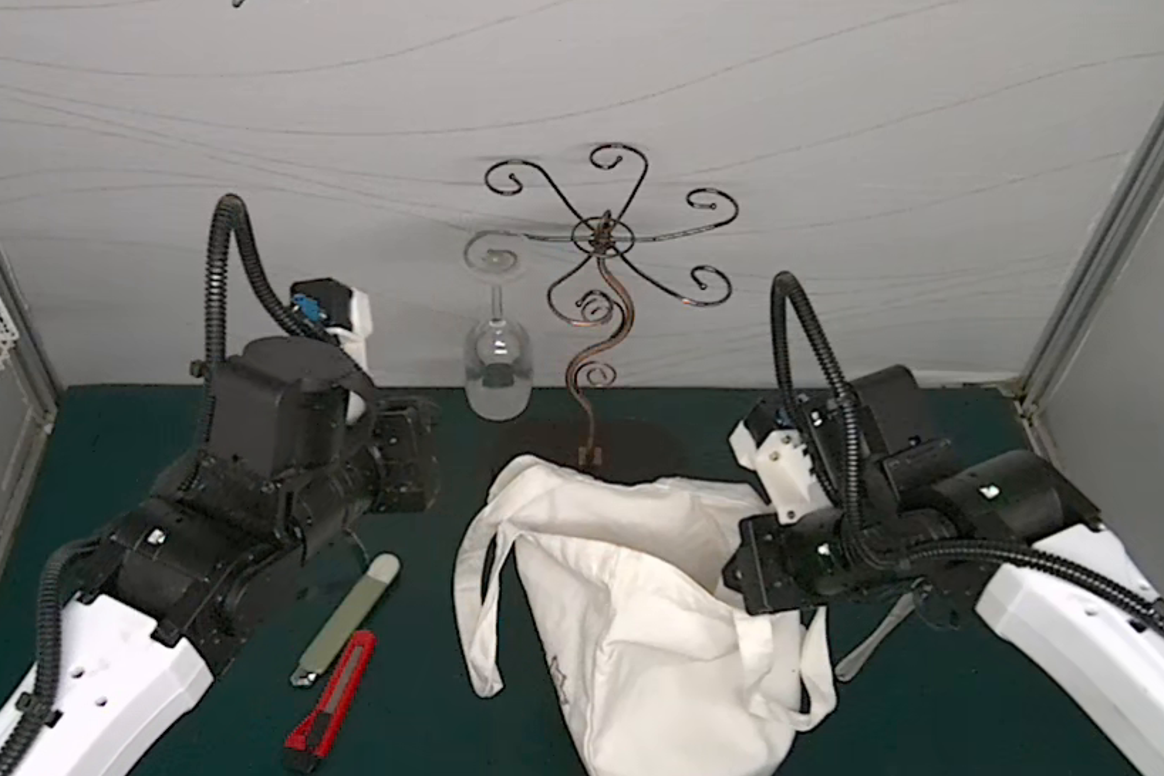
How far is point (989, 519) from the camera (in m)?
0.536
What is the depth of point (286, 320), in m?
0.598
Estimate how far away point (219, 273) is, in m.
0.504
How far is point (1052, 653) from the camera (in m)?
0.518
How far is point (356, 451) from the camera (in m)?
0.547
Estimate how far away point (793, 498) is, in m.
0.719
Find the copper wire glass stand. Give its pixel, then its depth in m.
(600, 280), 0.956 m
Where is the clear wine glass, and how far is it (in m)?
(493, 360), 0.967 m
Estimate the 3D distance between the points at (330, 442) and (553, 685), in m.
0.378
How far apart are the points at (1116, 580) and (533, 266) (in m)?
0.510
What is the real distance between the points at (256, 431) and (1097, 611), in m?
0.416
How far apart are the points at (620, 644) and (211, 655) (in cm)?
35.6
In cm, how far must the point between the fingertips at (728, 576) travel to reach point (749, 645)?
8.7
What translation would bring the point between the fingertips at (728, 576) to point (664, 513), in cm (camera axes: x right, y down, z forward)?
-3.8, -4.6, 7.1
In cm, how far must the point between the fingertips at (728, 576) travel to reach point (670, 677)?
10.4
